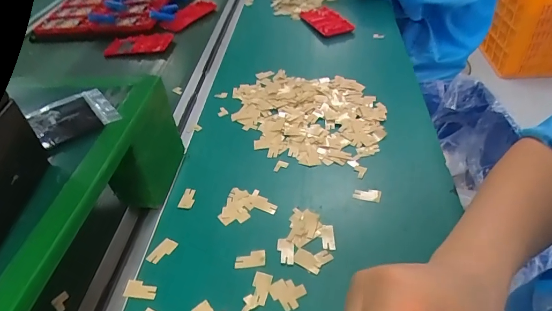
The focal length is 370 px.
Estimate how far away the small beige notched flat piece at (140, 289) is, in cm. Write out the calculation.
Endpoints: (125, 287), (156, 291)
True size ≈ 2.7 cm
Apparent size = √((156 − 125)² + (291 − 287)²) = 31 px
Distance = focal length × true size / apparent size = 370 × 2.7 / 31 = 32.2 cm
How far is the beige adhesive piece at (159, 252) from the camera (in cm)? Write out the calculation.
Endpoints: (150, 262), (173, 240)
True size ≈ 3.0 cm
Apparent size = √((173 − 150)² + (262 − 240)²) = 32 px
Distance = focal length × true size / apparent size = 370 × 3.0 / 32 = 34.7 cm
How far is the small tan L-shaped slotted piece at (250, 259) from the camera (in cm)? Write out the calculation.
Endpoints: (235, 261), (265, 257)
True size ≈ 2.8 cm
Apparent size = √((265 − 235)² + (261 − 257)²) = 30 px
Distance = focal length × true size / apparent size = 370 × 2.8 / 30 = 34.5 cm
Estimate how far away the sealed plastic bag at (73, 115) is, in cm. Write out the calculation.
Endpoints: (34, 133), (109, 101)
True size ≈ 7.4 cm
Apparent size = √((109 − 34)² + (133 − 101)²) = 82 px
Distance = focal length × true size / apparent size = 370 × 7.4 / 82 = 33.4 cm
